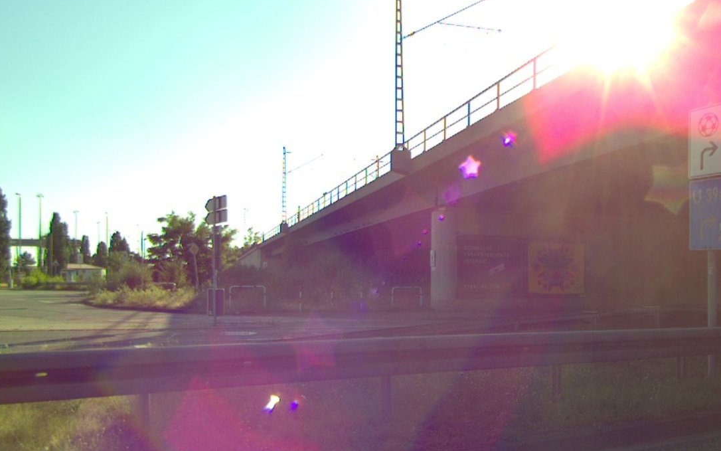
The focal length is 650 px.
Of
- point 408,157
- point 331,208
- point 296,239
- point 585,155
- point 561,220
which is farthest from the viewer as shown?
point 296,239

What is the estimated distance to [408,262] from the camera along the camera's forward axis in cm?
7623

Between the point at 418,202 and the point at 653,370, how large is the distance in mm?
27634

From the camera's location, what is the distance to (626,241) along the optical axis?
113 feet

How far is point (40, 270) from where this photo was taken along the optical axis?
258 feet

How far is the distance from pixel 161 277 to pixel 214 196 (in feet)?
56.7

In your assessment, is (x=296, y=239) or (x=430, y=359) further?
(x=296, y=239)

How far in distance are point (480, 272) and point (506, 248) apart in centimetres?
192

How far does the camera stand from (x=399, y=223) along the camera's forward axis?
47.9 metres

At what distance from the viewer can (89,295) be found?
32581 millimetres

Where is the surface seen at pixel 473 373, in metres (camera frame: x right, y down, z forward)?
(1.37, 1.74, 7.84)

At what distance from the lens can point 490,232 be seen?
3122 cm

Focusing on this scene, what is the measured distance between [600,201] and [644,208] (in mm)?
4920

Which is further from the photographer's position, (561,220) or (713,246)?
(713,246)

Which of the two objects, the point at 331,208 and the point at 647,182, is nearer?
the point at 647,182

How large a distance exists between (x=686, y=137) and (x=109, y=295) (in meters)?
27.9

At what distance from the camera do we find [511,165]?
81.2 ft

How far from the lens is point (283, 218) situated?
234 feet

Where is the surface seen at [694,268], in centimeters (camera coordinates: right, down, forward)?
(1913, 233, 3642)

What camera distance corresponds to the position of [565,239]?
3293cm

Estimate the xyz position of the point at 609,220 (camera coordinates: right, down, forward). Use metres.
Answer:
(13.22, -0.23, 34.18)

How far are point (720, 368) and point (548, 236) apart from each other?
2446 cm

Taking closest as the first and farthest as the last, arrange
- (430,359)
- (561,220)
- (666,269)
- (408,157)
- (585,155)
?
(430,359)
(585,155)
(408,157)
(561,220)
(666,269)
